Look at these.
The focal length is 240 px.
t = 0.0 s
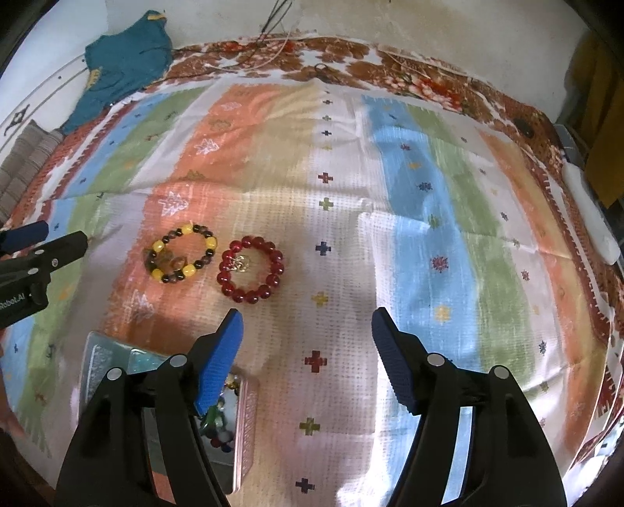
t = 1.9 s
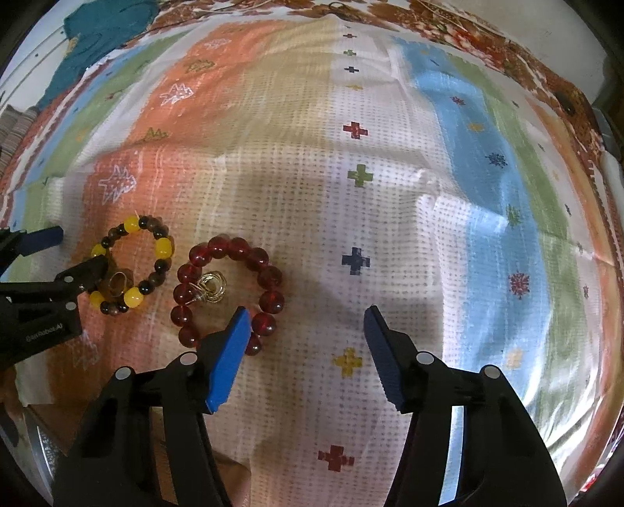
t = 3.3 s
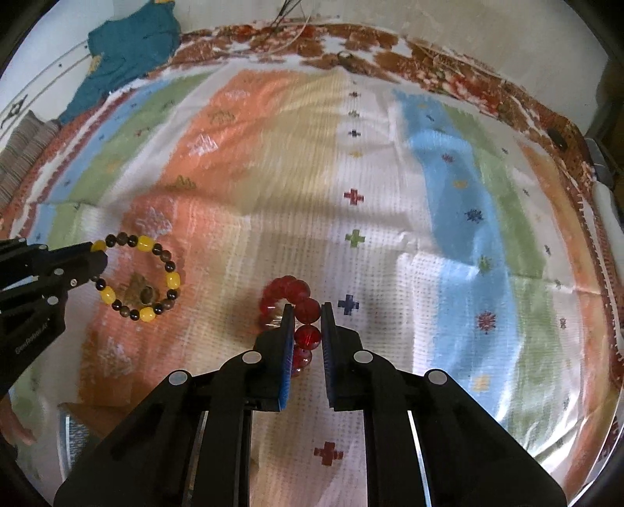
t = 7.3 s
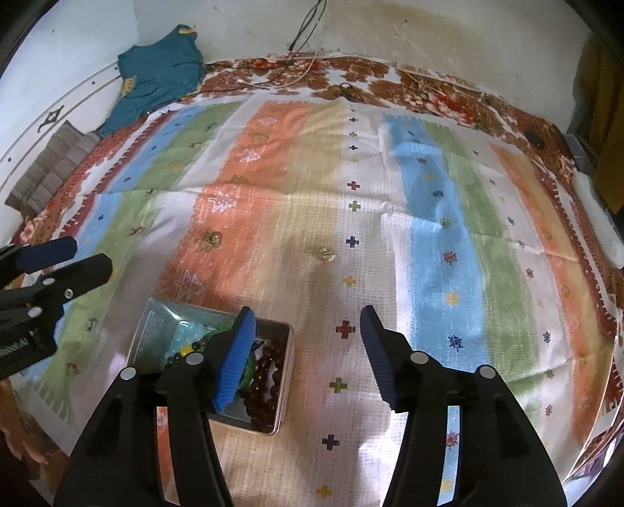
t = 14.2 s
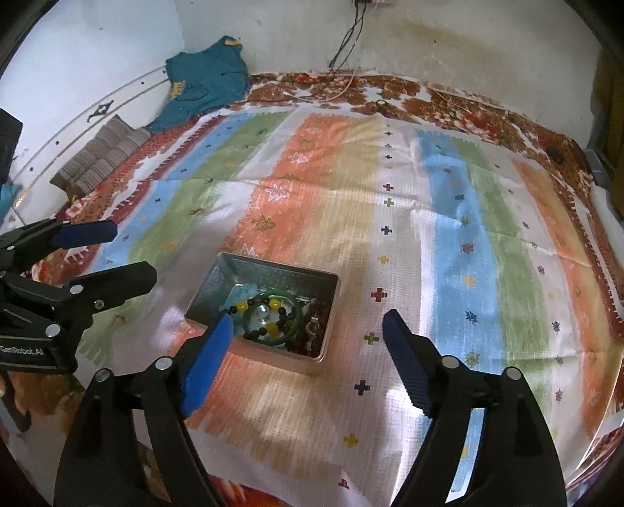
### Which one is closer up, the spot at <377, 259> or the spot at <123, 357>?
the spot at <123, 357>

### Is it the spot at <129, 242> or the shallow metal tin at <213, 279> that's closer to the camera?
the shallow metal tin at <213, 279>

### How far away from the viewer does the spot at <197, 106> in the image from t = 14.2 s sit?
71.0 cm

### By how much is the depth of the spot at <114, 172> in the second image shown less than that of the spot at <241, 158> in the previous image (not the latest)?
25.4 cm

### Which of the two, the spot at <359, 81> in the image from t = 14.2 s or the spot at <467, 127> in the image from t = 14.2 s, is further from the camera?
the spot at <359, 81> in the image from t = 14.2 s

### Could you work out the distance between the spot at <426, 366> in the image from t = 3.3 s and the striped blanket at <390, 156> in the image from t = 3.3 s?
22.9 cm

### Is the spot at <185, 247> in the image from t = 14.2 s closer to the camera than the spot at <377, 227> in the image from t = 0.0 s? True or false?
false

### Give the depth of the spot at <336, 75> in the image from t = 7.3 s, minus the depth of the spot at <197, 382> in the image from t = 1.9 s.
56.6 cm

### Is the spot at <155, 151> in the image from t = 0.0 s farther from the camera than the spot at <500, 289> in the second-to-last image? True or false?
true

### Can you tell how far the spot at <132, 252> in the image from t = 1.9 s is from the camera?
13.3 cm

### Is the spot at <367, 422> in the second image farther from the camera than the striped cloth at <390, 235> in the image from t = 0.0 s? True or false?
false

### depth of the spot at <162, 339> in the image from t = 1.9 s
11.7 cm

